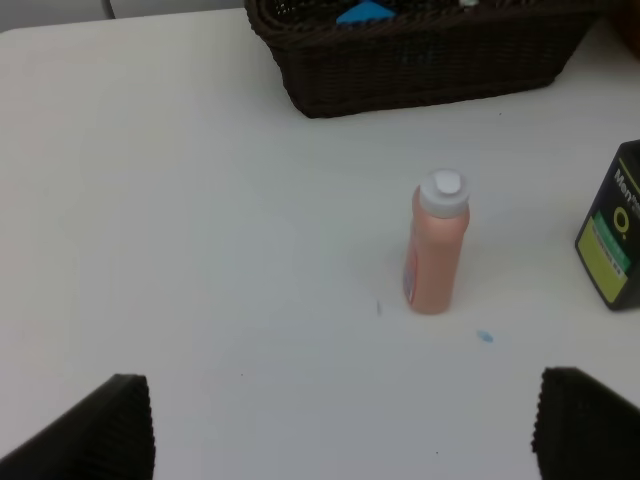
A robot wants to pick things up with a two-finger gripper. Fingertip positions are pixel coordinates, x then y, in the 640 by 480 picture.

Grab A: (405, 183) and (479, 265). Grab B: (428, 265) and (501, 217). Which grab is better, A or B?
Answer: A

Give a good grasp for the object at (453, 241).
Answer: [[391, 215], [487, 229]]

